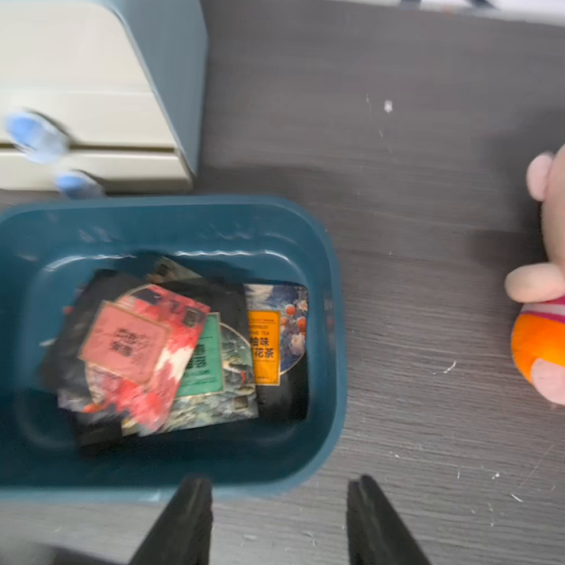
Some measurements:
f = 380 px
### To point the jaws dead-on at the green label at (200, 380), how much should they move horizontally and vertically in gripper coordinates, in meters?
left by 0.06 meters; down by 0.08 meters

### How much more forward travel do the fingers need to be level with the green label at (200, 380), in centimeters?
about 13 centimeters

